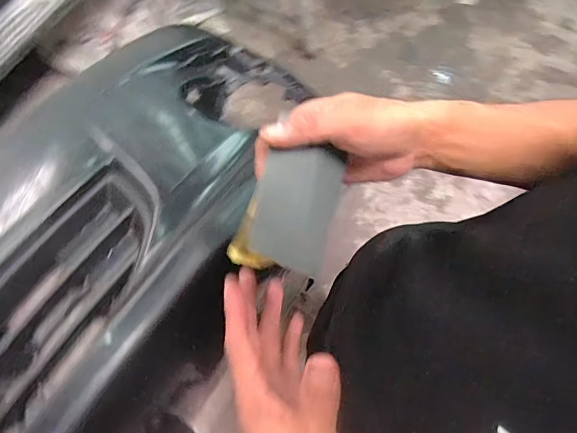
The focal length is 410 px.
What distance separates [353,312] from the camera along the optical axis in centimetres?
47.6

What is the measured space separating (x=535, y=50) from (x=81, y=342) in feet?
5.599

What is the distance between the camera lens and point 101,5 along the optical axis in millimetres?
1628

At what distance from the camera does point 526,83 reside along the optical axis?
1.476 m

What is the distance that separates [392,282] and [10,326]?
16.12 inches

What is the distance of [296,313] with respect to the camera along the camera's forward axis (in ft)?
1.279

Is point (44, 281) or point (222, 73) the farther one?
point (222, 73)

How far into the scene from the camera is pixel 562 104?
0.372 m

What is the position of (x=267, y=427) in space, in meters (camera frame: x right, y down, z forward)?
(-0.015, 0.145, 0.287)

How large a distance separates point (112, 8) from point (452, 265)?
173.2 centimetres

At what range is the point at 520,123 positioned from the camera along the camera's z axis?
353 millimetres

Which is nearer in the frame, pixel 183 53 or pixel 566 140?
pixel 566 140

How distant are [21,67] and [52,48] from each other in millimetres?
121

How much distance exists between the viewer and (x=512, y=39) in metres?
1.521

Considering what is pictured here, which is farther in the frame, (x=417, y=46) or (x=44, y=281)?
(x=417, y=46)

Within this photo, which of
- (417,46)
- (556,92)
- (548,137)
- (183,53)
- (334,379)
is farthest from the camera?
(417,46)

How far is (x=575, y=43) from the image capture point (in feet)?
4.749

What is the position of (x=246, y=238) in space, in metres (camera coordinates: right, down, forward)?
(-0.029, 0.015, 0.287)

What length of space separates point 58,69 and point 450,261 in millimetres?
1562

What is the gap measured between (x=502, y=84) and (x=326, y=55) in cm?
66.4

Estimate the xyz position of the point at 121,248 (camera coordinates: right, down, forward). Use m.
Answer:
(-0.186, 0.035, 0.465)

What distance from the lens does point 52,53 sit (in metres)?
1.447

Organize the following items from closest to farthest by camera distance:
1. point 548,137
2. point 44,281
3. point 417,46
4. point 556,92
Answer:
point 548,137 → point 44,281 → point 556,92 → point 417,46
